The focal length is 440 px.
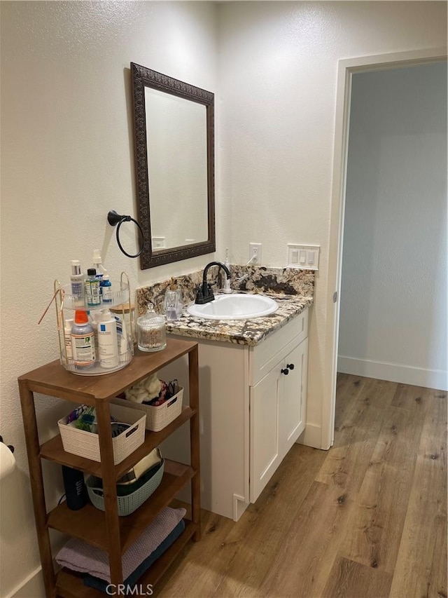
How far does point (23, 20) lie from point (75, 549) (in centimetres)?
171

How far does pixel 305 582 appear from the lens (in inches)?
64.2

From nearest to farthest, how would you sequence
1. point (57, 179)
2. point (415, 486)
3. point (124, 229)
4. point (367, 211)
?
point (57, 179) < point (124, 229) < point (415, 486) < point (367, 211)

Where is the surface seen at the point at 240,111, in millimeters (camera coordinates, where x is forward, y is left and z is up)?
(2291, -85, 965)

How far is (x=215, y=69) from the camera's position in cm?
228

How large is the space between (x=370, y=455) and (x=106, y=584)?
4.93ft

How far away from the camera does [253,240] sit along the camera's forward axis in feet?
7.91

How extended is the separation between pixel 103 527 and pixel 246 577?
0.61 meters

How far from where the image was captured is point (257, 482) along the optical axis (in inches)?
73.7

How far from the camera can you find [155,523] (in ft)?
5.41

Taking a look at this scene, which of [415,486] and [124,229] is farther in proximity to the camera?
[415,486]

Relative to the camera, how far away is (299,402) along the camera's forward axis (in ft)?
7.58

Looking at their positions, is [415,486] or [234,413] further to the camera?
[415,486]

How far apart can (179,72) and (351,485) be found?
2.09m

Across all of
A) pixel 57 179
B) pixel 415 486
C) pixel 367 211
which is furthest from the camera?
pixel 367 211

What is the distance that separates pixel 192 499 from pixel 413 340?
6.85 ft

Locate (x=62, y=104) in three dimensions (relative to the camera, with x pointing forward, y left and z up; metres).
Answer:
(1.46, 0.53, 0.64)

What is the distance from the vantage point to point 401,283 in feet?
10.2

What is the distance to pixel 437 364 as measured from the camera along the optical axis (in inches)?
123

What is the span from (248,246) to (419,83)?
1.60 meters

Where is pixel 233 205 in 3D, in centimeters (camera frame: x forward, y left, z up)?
(242, -5, 51)

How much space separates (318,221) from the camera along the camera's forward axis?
222 cm

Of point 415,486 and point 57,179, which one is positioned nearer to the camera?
point 57,179
